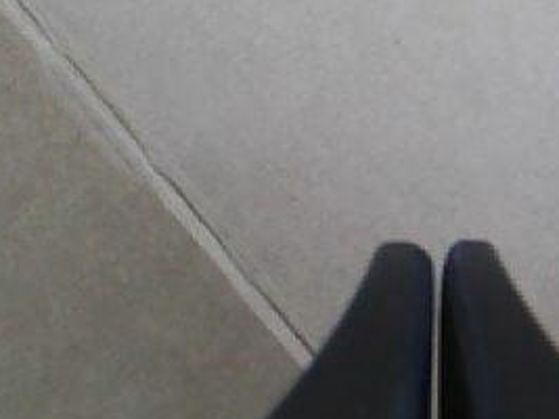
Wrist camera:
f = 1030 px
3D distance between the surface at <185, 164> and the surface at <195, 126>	0.007 m
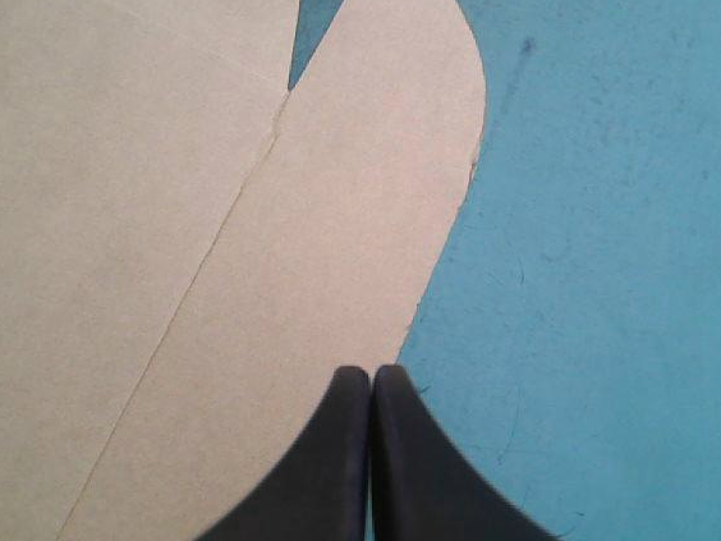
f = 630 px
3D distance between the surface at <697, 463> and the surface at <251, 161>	0.247 m
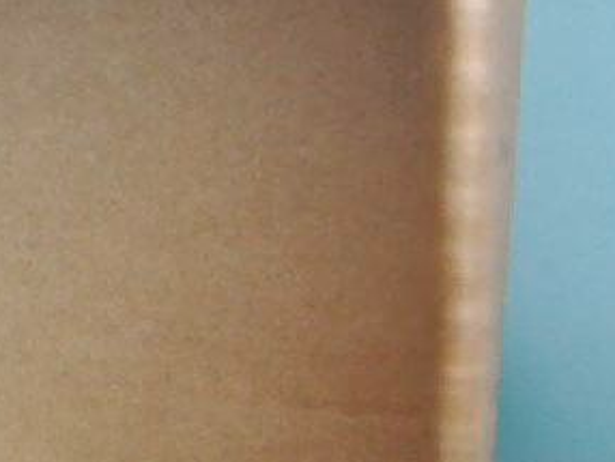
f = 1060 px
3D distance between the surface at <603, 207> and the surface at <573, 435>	0.056 m
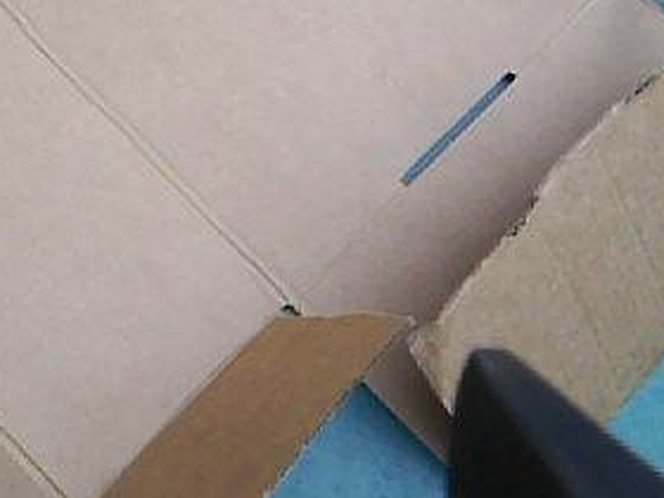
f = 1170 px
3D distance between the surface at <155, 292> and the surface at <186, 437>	0.053 m
